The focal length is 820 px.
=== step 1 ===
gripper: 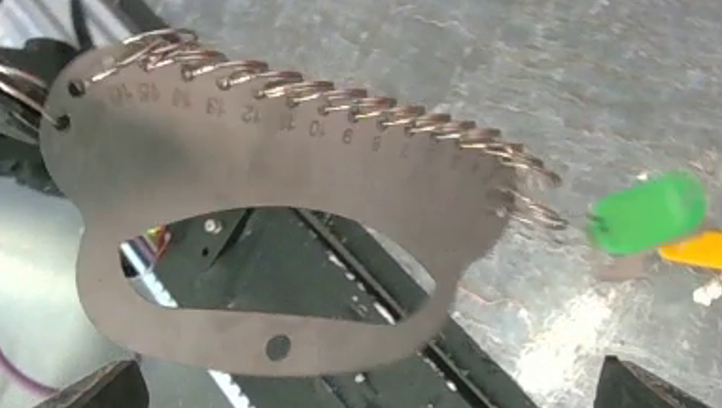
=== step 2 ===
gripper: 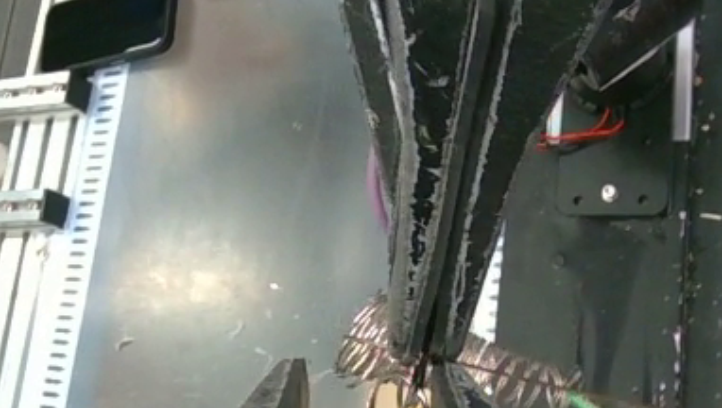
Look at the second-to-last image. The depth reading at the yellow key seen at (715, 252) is 36.7 centimeters.
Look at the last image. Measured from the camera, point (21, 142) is 76.5 centimeters away.
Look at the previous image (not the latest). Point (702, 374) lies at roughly 37.3 centimeters from the camera.
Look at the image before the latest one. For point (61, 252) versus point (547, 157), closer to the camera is point (547, 157).
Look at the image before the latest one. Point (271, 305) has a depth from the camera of 53.1 centimeters.
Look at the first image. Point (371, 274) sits 49.6 centimeters from the camera.
